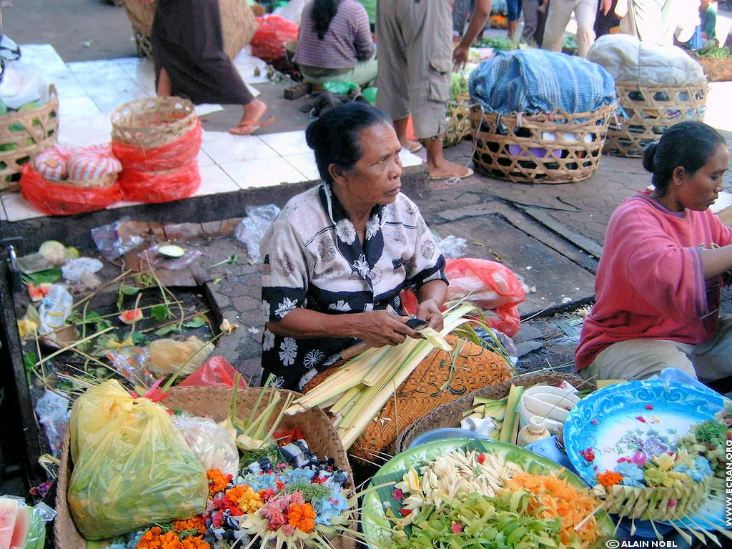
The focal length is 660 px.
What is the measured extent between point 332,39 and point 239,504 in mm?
5502

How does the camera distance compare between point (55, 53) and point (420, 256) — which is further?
point (55, 53)

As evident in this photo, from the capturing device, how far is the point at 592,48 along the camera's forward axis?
20.6 ft

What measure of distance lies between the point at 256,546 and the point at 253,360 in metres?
1.79

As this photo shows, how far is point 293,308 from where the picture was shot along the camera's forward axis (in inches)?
91.7

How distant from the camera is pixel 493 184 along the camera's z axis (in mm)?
5699

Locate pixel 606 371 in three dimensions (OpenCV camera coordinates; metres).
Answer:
(0.97, 0.39, 2.64)

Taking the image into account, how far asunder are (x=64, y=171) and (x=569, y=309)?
129 inches

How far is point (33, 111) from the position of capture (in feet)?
13.9

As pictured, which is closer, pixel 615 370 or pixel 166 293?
pixel 615 370

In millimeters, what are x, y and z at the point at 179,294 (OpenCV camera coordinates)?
(-1156, 126, 4074)

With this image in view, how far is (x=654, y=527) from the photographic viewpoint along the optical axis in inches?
65.4

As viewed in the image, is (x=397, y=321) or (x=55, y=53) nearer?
(x=397, y=321)

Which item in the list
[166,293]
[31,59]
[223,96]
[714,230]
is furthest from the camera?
[31,59]

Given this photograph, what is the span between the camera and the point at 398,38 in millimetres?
5383

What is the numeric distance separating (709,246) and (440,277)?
1.09 meters

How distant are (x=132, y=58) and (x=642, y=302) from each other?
23.8 ft

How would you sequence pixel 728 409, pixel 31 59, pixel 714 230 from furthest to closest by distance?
pixel 31 59
pixel 714 230
pixel 728 409

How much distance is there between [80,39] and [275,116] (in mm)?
4533

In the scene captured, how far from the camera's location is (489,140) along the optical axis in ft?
18.5

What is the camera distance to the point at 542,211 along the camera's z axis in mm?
5125

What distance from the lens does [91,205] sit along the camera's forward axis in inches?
167

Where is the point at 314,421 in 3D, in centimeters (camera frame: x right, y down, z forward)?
(-17, 49, 219)
